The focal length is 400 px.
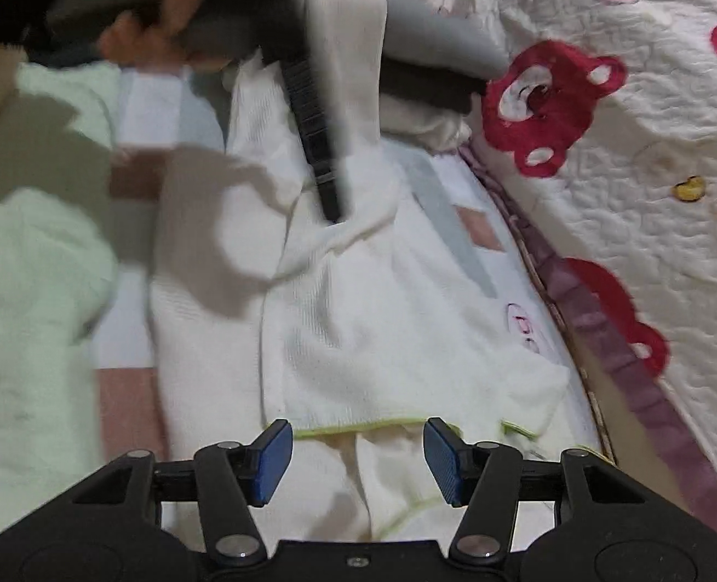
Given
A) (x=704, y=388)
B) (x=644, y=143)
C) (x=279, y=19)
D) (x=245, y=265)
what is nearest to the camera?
(x=279, y=19)

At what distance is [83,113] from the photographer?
275 mm

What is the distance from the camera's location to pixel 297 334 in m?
0.275

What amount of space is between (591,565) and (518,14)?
0.788 m

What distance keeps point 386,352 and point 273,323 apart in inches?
3.29

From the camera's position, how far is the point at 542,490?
0.084m

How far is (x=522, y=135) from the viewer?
561 mm

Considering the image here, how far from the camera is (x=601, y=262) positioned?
0.449 m

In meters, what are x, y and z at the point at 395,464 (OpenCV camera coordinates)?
(0.024, 0.111, 0.247)

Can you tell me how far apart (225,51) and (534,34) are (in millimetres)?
605

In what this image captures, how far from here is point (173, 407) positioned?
19.9 centimetres

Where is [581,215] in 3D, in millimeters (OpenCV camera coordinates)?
(292, -106, 477)

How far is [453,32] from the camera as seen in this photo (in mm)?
409

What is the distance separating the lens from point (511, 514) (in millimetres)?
62

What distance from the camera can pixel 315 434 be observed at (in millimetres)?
231

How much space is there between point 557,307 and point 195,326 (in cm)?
44.8

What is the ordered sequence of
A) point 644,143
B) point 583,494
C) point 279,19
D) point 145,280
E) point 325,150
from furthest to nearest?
point 644,143 > point 145,280 > point 325,150 > point 279,19 > point 583,494

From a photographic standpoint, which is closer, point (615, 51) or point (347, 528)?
point (347, 528)

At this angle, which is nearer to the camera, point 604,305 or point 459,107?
point 604,305

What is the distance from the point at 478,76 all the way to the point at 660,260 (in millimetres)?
324

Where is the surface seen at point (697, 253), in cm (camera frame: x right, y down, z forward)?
(38.0, -5.6, 34.4)

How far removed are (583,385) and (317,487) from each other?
0.379m

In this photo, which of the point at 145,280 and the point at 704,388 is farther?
the point at 704,388
